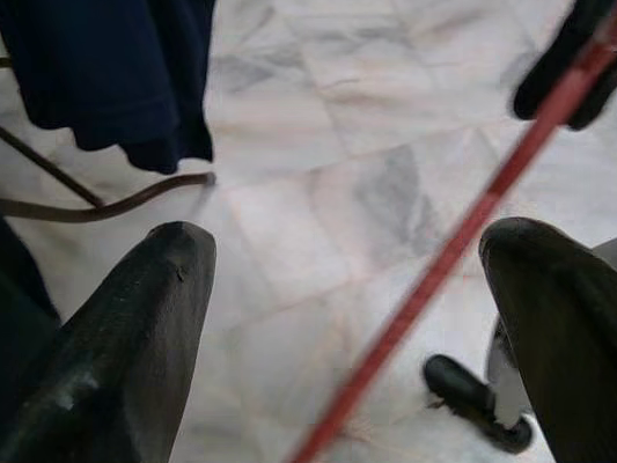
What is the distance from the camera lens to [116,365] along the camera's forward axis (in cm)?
5.9

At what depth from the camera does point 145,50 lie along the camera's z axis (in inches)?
8.89

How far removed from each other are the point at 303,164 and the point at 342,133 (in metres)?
0.116

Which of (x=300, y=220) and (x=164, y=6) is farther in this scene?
(x=300, y=220)

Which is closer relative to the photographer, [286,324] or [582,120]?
[582,120]

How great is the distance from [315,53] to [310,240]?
1.618 ft

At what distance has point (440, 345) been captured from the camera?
81.8cm

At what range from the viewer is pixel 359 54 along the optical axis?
1.122m

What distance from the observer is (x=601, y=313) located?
2.53 inches

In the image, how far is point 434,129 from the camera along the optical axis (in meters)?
1.027

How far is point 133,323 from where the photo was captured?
6.4 cm

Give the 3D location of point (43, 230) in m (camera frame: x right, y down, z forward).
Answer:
(-0.485, -0.002, 0.879)

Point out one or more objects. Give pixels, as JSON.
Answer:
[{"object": "red bar", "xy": [454, 254]}]

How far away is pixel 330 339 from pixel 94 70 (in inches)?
26.06

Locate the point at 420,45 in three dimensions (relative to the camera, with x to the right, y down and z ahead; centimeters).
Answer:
(27.6, -45.7, 114.5)

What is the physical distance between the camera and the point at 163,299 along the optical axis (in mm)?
71

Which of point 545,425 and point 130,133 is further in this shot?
point 130,133

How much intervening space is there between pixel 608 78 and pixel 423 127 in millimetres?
862
